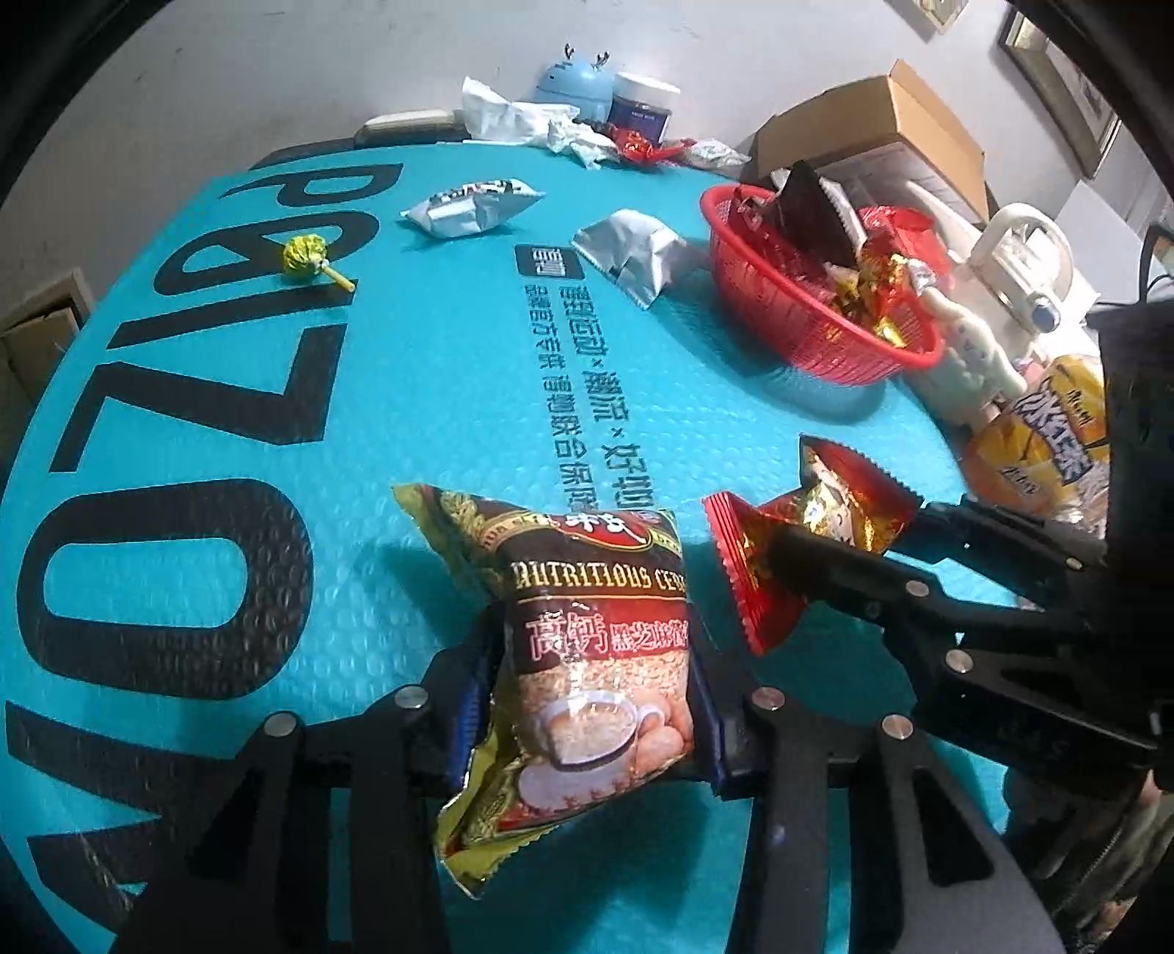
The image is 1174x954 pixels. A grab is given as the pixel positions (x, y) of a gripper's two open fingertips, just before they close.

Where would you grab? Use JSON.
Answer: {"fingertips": [[295, 288], [338, 250]]}

